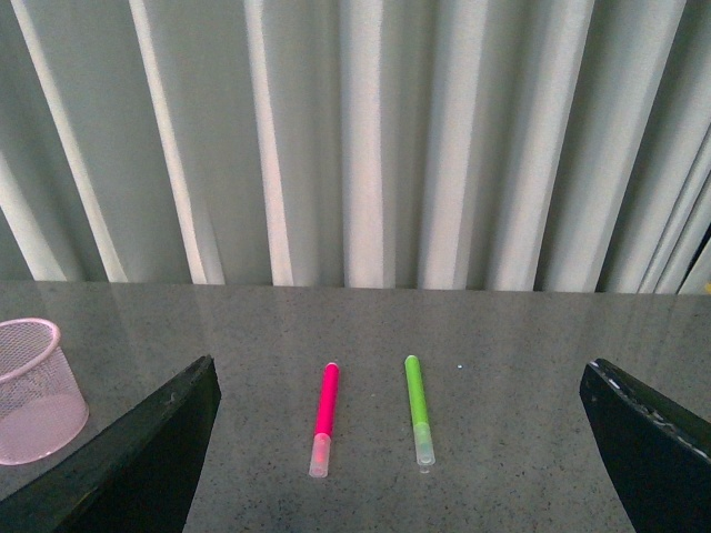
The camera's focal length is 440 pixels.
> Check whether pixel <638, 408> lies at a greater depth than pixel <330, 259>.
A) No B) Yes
A
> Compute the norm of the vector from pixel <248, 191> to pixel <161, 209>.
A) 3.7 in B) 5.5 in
B
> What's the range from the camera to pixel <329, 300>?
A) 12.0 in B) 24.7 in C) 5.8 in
B
